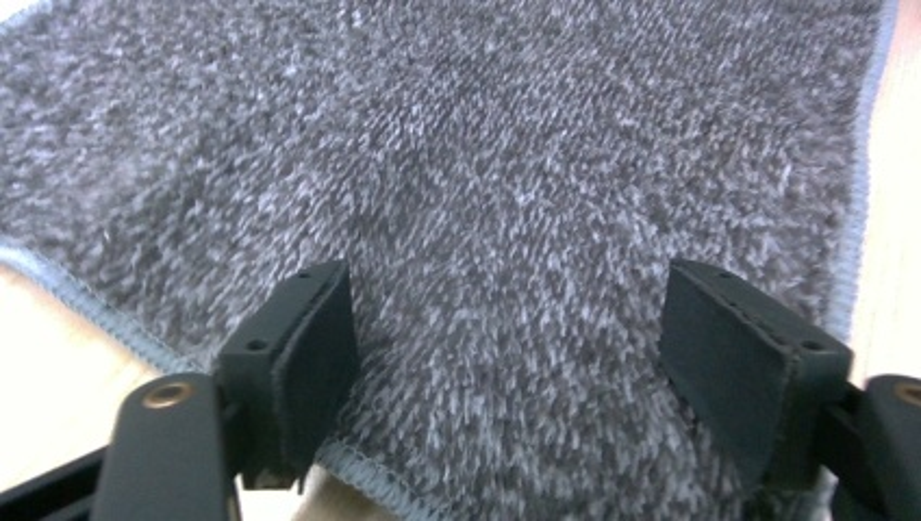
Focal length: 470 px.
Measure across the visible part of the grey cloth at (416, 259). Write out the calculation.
True span ≈ 17.6 cm
Edge pixels: (48, 259), (854, 259)
Span in the image = 854 - 48 = 806 px
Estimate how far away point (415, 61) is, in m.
0.15
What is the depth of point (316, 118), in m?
0.13
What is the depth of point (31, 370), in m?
0.11
